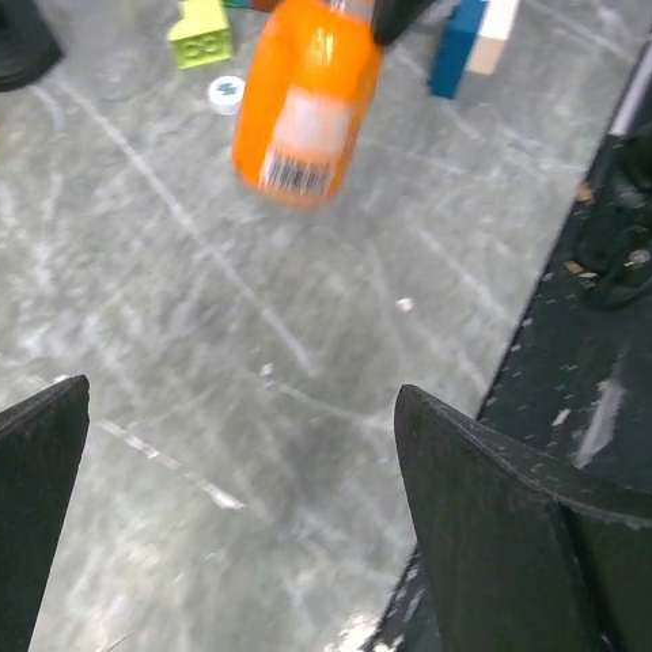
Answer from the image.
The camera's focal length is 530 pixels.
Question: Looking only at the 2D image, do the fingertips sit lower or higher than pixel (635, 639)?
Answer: Higher

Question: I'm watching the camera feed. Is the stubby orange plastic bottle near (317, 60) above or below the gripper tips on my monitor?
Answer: Above

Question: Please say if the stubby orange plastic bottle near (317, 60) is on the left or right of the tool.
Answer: right

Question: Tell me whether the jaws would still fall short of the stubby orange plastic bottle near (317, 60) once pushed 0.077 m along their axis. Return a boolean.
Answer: True

